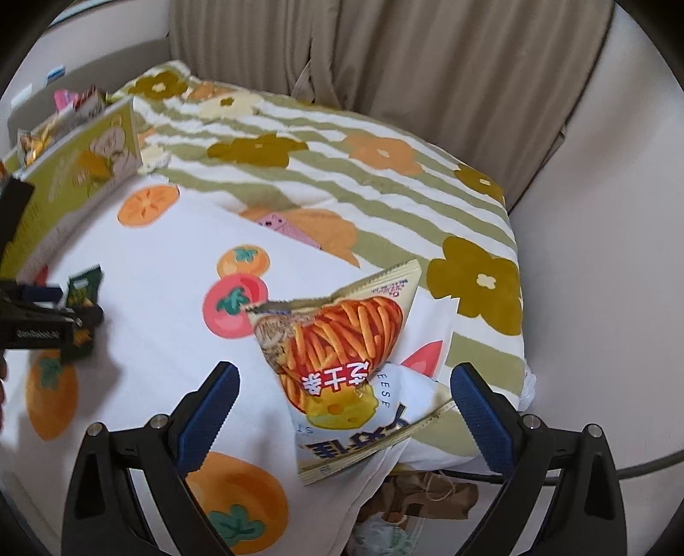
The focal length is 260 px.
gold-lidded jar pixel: Gold-lidded jar not found.
cheese stick bag pixel: (342,368)
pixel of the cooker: Not found.
